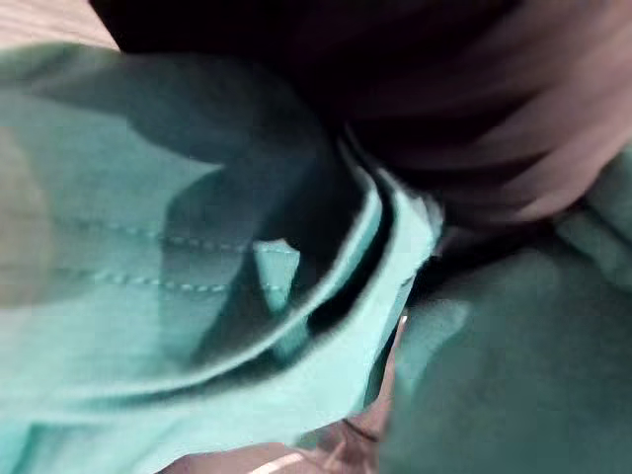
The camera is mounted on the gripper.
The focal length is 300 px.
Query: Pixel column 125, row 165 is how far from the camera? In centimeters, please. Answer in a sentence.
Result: In this image, the depth of pixel column 125, row 165 is roughly 4.9 cm.
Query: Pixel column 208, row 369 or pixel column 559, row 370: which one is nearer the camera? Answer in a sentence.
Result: Comparing how far pixel column 208, row 369 and pixel column 559, row 370 are from the camera, the nearer is pixel column 208, row 369.
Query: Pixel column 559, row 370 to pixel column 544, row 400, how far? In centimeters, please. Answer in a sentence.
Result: The direct distance between pixel column 559, row 370 and pixel column 544, row 400 works out to 0.9 cm.
